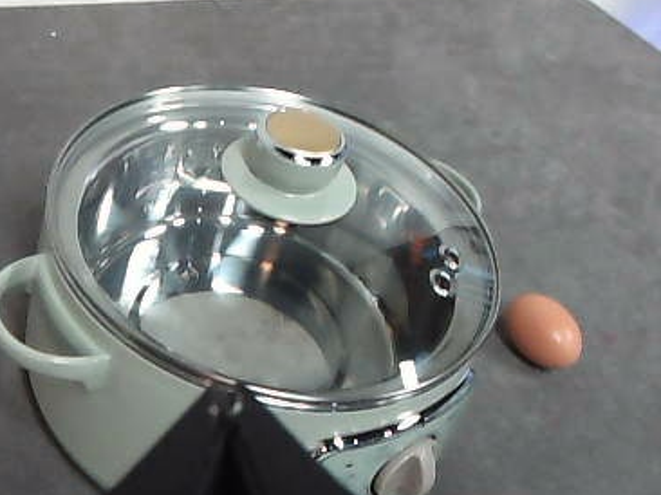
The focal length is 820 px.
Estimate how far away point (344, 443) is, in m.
0.35
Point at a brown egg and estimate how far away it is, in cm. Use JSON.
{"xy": [540, 326], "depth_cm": 56.7}
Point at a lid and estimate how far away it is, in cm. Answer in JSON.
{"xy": [174, 244], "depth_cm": 52.0}
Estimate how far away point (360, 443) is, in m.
0.35
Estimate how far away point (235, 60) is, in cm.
80.4
